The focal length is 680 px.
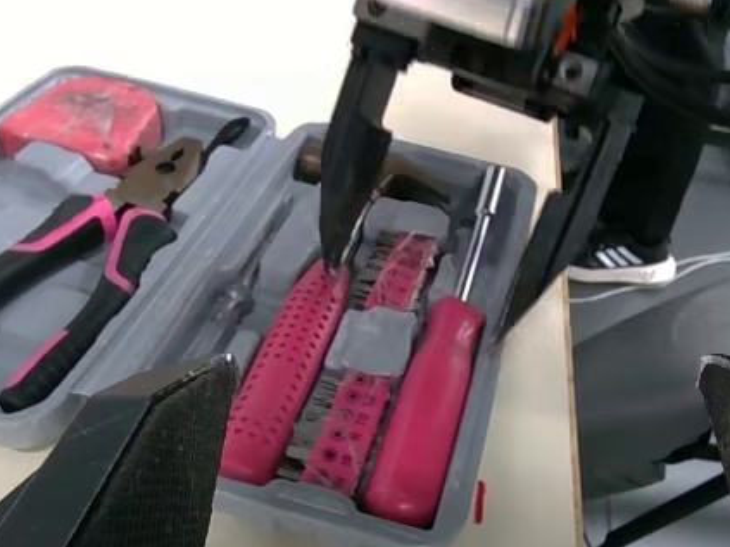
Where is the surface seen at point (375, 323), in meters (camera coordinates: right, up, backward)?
(0.004, -0.018, -0.254)

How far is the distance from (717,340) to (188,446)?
36.9cm

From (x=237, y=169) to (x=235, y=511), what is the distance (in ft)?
0.542

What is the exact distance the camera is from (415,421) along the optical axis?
221mm

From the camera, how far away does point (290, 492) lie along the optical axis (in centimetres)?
19.8

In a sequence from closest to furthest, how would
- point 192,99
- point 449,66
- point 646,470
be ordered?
point 449,66 → point 192,99 → point 646,470

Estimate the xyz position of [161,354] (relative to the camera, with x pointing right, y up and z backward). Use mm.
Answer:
(-69, -28, -235)

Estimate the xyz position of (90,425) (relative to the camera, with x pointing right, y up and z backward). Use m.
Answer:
(-0.028, -0.016, -0.071)

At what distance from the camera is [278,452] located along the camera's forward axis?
0.211 metres

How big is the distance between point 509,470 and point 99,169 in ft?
0.720

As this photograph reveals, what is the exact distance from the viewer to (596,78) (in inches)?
7.33

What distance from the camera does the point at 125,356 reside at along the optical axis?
0.233 metres

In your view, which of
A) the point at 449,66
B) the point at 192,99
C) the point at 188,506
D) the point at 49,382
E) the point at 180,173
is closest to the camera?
the point at 188,506

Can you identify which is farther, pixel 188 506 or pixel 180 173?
pixel 180 173

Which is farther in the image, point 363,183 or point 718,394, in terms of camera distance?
point 363,183

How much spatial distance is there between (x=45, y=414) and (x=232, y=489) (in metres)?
0.067

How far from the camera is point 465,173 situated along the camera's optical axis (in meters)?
0.332

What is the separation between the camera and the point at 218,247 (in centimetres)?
27.4

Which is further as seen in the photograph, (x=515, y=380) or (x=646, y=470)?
(x=646, y=470)

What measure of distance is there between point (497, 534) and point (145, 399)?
0.555 feet

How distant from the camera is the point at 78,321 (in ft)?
0.799

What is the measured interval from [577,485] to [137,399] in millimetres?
195

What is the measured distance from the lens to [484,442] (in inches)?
8.73
